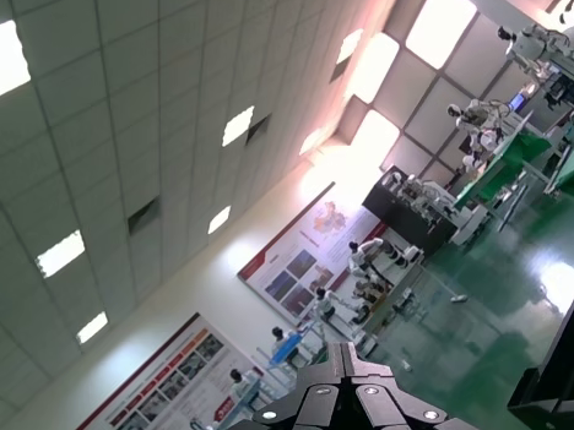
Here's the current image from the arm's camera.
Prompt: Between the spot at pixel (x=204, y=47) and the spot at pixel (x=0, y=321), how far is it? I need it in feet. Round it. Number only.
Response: 12

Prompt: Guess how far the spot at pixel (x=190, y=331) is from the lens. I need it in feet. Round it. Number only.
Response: 27

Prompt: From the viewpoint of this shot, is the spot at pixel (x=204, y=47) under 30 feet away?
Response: yes

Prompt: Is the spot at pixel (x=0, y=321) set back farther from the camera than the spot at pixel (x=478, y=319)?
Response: yes

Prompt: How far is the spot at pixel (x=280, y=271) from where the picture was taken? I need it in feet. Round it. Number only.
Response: 30

